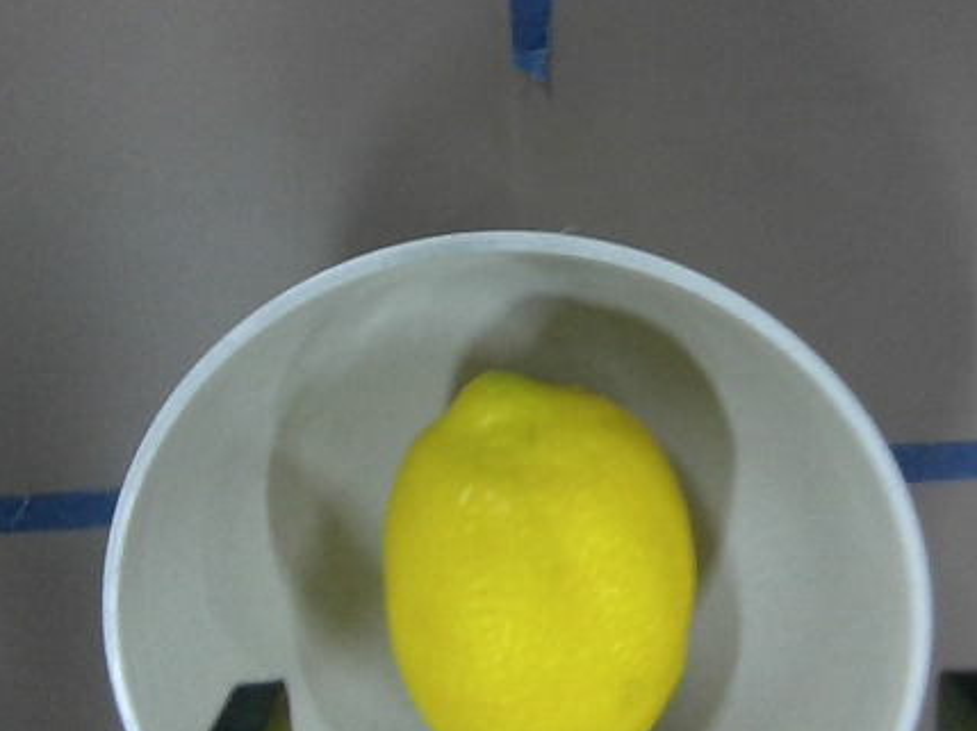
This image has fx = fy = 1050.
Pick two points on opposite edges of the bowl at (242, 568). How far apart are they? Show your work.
Real size: about 14.4 cm
Edge pixels: (110, 548), (921, 548)
Size in the image = 921 - 110 = 811 px
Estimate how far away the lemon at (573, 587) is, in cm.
21.9
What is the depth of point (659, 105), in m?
0.236
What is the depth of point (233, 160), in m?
0.244
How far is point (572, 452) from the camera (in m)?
0.210
